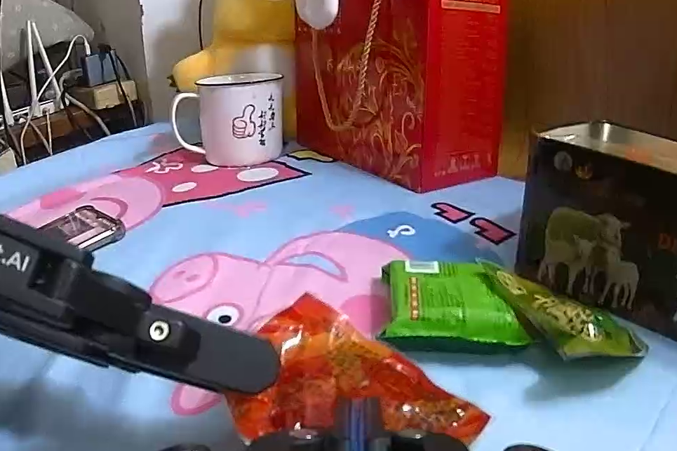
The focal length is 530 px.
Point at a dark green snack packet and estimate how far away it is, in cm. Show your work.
Position in the image: (443, 306)
Opposite edges: (392, 303), (513, 309)
Size in the image = sqrt((513 - 392)^2 + (309 - 303)^2) = 121 px
Real size ≈ 5.6 cm
Distance = focal length * real size / size in the image = 530 * 5.6 / 121 = 24.5 cm
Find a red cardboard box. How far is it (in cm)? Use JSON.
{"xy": [423, 125], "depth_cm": 40.6}
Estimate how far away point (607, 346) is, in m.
0.204
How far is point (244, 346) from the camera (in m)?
0.142
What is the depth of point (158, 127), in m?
0.612
